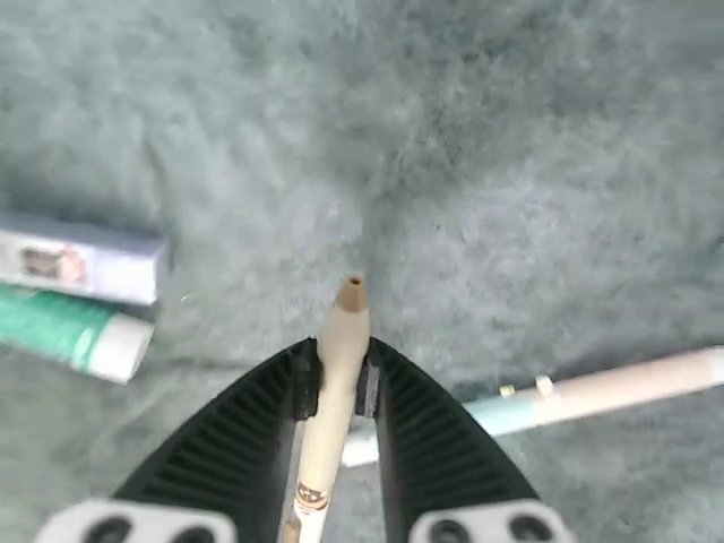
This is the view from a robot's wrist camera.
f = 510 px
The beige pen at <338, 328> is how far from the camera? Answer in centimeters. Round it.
12 centimeters

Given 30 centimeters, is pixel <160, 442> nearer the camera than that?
Yep

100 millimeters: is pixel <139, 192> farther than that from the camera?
Yep

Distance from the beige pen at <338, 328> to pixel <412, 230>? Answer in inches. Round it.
2 inches

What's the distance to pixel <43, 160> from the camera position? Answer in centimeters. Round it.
14 centimeters

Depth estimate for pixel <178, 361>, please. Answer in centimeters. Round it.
17 centimeters

